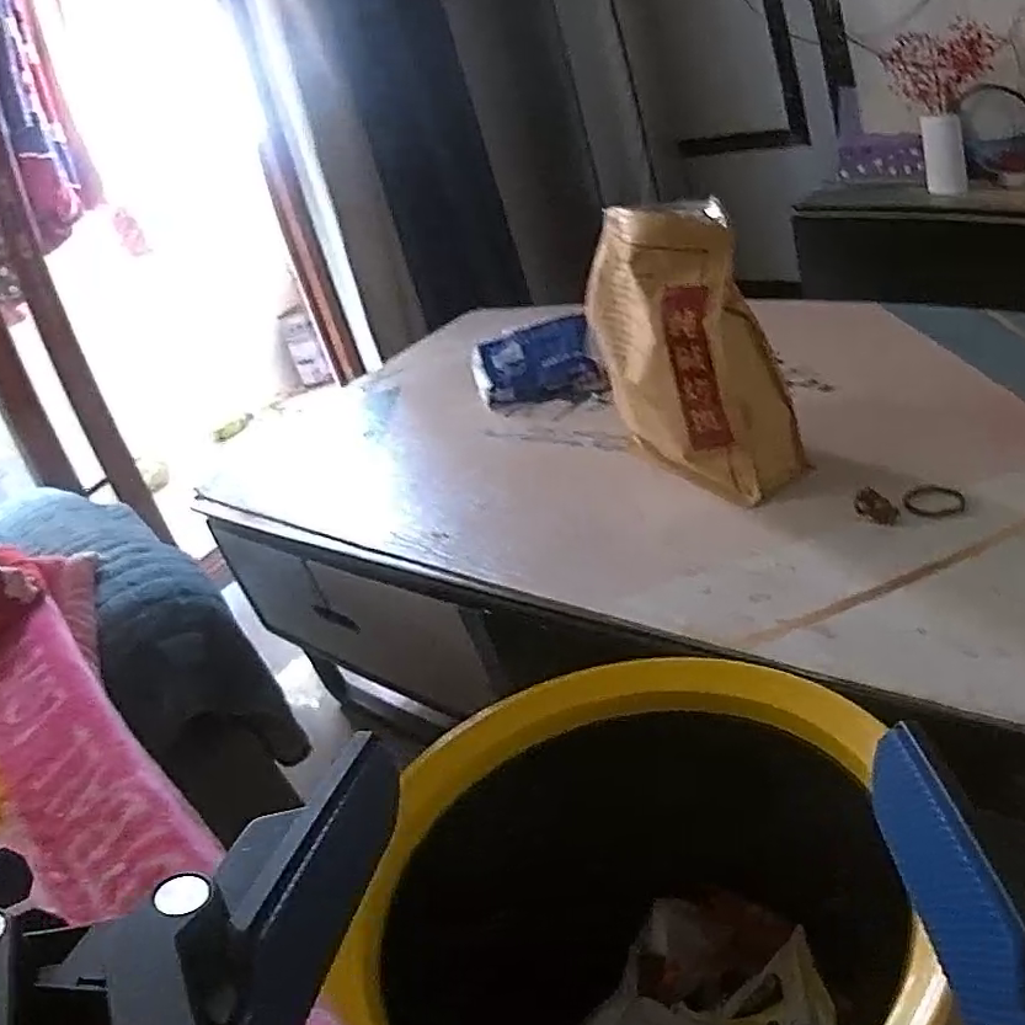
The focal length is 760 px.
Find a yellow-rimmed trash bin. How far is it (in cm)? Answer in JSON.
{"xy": [596, 793], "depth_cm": 40.7}
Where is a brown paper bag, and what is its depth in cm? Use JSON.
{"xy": [698, 386], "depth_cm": 60.7}
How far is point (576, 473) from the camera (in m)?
0.77
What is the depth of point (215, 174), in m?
2.10
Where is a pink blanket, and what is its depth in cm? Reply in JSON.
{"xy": [21, 759], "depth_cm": 35.1}
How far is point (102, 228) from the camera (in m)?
1.79
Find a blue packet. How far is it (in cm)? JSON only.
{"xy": [548, 359], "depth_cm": 96.5}
